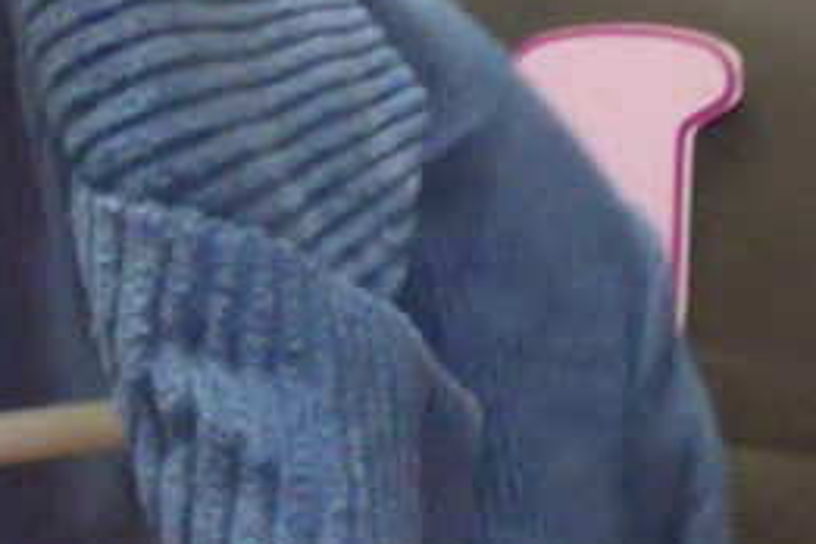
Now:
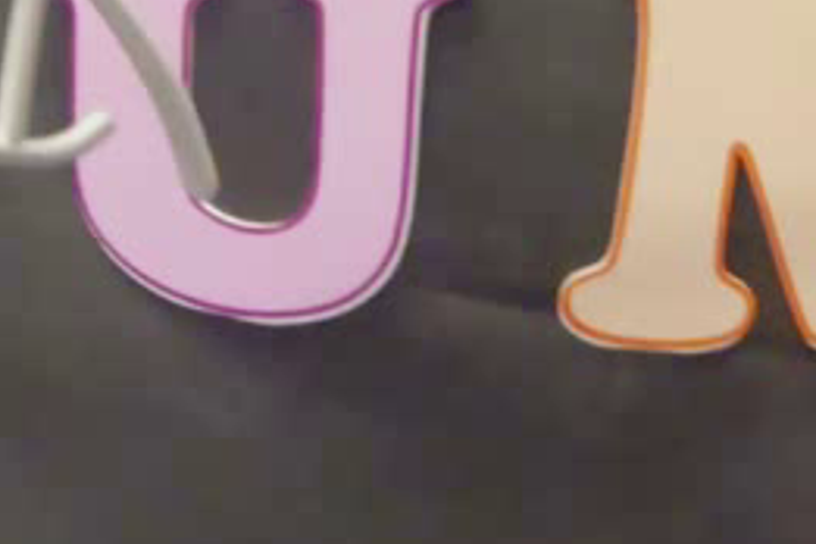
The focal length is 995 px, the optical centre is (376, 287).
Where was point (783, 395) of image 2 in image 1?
out of view
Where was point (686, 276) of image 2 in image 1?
out of view
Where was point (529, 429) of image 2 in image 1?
out of view
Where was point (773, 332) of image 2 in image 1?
out of view
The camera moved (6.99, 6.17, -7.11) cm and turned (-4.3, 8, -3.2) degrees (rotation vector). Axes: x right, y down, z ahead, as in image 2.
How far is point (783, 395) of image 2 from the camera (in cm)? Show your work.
Same point in image 1: out of view, so can't triangulate
Depth by eye: about 55.6 cm
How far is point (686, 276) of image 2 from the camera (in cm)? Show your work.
Same point in image 1: out of view, so can't triangulate
Depth by eye: about 55.3 cm
